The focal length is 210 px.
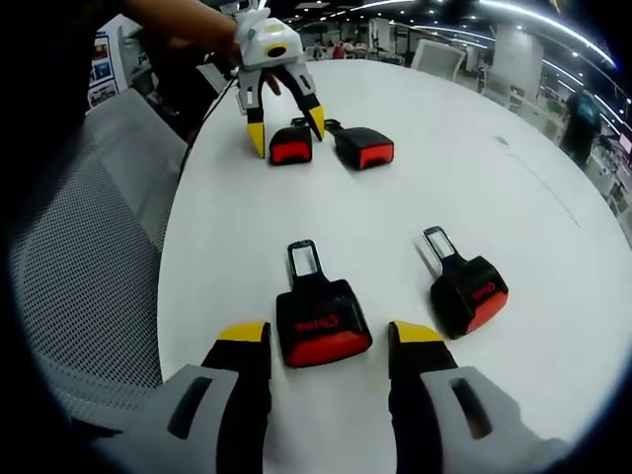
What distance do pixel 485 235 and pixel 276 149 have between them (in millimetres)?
254

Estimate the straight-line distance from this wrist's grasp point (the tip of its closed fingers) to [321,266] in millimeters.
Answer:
52

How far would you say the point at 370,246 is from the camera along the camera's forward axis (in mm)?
171

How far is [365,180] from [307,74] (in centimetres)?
17.4

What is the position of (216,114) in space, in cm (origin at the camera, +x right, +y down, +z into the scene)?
(-31.3, -36.0, 49.3)

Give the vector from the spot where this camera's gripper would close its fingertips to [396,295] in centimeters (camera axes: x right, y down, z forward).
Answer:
(5.1, -1.7, 1.6)

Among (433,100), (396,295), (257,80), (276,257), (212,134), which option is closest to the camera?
(396,295)

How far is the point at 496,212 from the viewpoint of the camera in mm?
185

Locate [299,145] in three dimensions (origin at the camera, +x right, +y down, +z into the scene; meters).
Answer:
(-0.025, -0.104, 0.230)

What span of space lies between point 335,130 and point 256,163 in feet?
0.42

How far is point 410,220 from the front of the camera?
0.607ft

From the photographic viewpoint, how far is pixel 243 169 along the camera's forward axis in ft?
0.85

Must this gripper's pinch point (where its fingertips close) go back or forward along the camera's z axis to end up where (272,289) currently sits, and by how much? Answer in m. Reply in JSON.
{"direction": "forward", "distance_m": 0.026}

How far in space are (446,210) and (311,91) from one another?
23.0cm

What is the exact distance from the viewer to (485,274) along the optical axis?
0.366 feet

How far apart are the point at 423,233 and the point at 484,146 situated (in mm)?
310

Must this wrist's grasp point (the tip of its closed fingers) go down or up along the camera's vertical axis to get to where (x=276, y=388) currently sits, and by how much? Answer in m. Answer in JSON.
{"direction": "down", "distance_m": 0.038}

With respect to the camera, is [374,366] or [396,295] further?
[396,295]

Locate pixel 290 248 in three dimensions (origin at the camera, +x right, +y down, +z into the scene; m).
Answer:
(-0.024, 0.011, 0.167)

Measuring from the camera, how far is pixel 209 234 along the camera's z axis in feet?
0.63

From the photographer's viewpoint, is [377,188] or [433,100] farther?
[433,100]

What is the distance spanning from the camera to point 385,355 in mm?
115

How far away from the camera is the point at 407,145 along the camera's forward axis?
0.906 ft

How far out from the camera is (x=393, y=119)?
13.63 inches

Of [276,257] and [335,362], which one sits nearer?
[335,362]

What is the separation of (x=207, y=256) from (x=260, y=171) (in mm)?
131

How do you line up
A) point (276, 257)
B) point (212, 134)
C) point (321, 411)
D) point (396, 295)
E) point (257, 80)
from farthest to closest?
point (212, 134) → point (257, 80) → point (276, 257) → point (396, 295) → point (321, 411)
